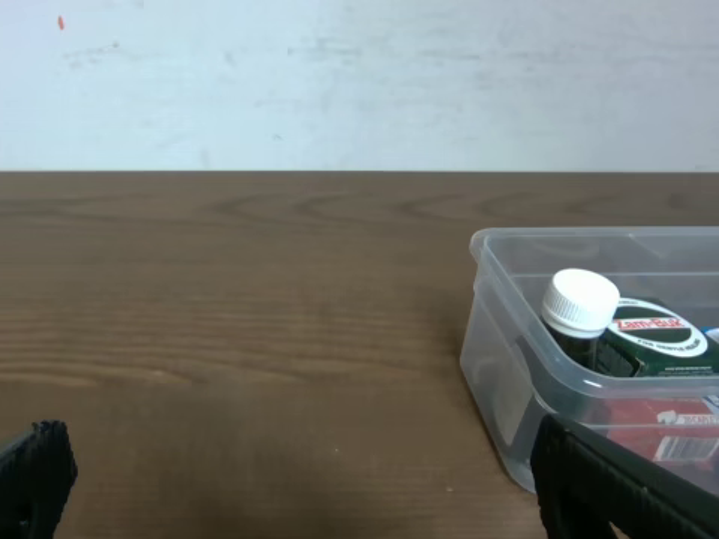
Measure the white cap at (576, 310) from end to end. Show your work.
True span: about 3.3 cm
Opposite edges: (569, 334), (590, 271)
Apparent span = sqrt((590 - 569)^2 + (334 - 271)^2) = 66 px
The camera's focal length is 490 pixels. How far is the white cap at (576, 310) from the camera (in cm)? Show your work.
Depth = focal length * true span / apparent span = 490 * 3.3 / 66 = 24.5 cm
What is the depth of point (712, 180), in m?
0.632
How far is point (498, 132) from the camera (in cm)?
59.9
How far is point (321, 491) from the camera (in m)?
0.263
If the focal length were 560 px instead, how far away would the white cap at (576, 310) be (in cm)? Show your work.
Depth = focal length * true span / apparent span = 560 * 3.3 / 66 = 28.0 cm
